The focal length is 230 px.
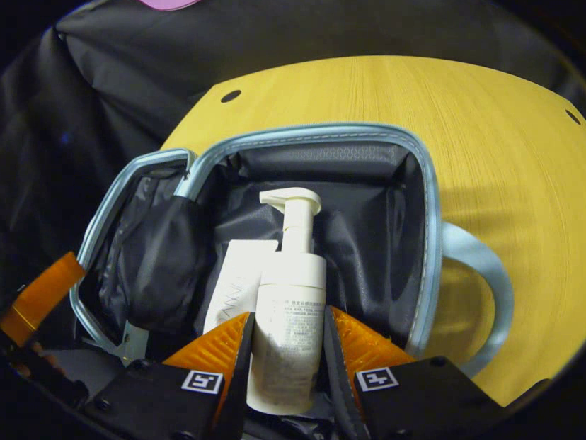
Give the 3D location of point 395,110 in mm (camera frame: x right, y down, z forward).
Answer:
(145, -174, 262)

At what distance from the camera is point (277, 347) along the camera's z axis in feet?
0.354

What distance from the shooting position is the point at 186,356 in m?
0.079

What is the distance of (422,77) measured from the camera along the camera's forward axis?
287mm

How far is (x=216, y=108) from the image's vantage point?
44.7 centimetres

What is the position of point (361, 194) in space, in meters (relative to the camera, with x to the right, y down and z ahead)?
(0.067, -0.028, 0.215)

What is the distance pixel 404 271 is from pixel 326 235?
8.6 centimetres

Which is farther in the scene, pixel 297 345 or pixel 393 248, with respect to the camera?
pixel 393 248

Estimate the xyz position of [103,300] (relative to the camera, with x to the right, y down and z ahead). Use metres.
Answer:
(-0.295, 0.143, 0.238)

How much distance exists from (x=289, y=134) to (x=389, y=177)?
0.105m

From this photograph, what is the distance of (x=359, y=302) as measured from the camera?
17.2 centimetres

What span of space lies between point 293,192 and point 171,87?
23.46 inches

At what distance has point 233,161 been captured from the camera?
25.1cm

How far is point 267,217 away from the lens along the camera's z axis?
24.1 cm

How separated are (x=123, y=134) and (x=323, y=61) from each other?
653mm

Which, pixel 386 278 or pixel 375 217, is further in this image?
pixel 375 217

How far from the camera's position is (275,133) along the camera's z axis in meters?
0.209

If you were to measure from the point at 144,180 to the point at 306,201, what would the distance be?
0.326 meters

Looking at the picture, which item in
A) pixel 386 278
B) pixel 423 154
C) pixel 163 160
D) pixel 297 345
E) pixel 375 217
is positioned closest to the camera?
pixel 297 345

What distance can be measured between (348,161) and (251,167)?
11.4 cm

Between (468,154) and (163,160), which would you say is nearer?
(468,154)

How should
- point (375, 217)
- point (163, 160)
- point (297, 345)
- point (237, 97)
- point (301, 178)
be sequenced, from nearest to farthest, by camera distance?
point (297, 345) < point (375, 217) < point (301, 178) < point (163, 160) < point (237, 97)

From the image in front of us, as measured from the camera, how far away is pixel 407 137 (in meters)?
0.153
